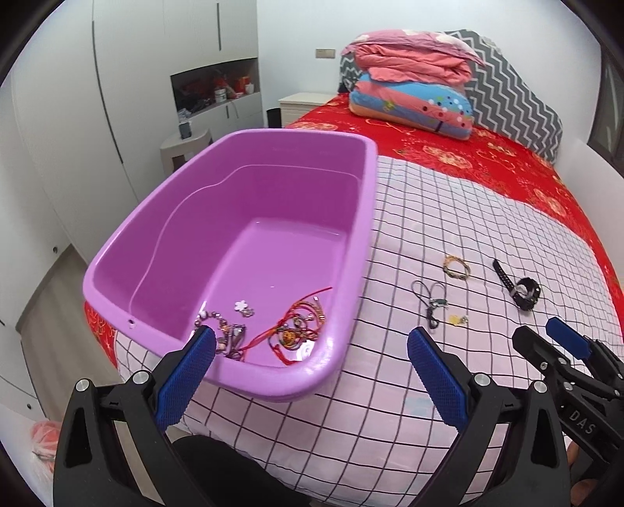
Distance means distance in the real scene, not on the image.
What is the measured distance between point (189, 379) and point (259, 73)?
8.389ft

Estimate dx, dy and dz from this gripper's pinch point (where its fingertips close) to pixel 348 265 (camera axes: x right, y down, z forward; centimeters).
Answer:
(2.5, -3.2, 3.0)

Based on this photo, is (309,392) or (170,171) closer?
(309,392)

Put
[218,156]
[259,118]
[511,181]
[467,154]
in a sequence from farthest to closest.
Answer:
[259,118], [467,154], [511,181], [218,156]

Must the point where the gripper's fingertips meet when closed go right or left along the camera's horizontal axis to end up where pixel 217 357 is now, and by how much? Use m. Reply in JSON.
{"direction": "left", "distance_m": 0.053}

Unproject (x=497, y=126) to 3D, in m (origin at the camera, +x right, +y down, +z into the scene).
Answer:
(1.354, -0.984, 1.141)

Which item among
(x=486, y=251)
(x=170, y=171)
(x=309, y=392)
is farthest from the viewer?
(x=170, y=171)

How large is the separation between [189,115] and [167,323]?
177.5 centimetres

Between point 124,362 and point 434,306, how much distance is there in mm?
532

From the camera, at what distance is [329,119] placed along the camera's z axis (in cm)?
100.1

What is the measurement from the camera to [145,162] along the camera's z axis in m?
1.15

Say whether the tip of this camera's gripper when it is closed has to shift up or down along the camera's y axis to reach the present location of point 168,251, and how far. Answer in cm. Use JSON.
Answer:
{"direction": "up", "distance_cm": 4.7}

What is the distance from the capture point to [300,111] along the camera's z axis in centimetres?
158.7

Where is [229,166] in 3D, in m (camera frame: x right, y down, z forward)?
(-0.141, -0.160, 0.368)

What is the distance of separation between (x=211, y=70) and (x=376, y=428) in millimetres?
2543

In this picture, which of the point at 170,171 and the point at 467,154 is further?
the point at 170,171

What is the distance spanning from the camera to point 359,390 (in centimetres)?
26.6

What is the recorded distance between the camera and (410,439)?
220 millimetres

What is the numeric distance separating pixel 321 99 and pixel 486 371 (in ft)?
6.44

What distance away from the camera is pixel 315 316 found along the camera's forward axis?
1.107ft

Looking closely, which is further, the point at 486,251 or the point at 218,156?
the point at 486,251

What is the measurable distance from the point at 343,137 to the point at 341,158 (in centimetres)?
3.6

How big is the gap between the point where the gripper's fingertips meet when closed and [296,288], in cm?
24.2

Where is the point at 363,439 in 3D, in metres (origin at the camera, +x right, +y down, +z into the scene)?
(0.062, 0.218, 0.226)

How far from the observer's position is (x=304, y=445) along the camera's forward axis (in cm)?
22.5

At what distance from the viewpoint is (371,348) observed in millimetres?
304

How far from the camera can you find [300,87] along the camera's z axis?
1781 mm
